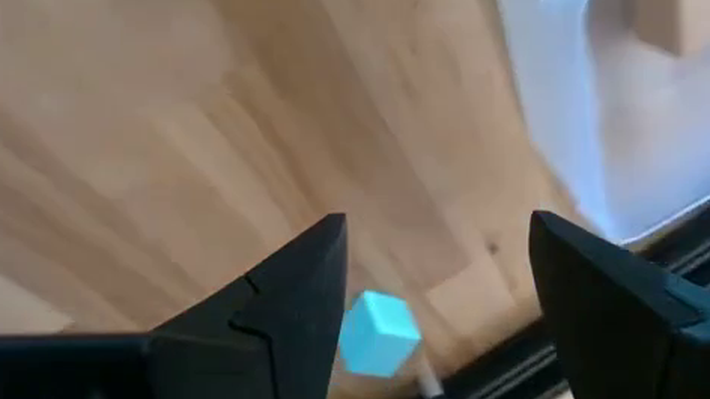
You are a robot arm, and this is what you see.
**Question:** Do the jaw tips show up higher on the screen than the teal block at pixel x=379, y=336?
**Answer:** Yes.

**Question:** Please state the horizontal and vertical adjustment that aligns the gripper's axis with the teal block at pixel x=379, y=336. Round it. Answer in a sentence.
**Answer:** The horizontal and vertical correction to target the teal block at pixel x=379, y=336 is 2 centimeters to the left and 12 centimeters down.

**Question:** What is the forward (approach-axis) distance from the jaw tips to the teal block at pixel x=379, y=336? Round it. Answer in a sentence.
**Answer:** Counting only the direction the gripper points, the teal block at pixel x=379, y=336 is ahead of the jaw tips by 10 centimeters.

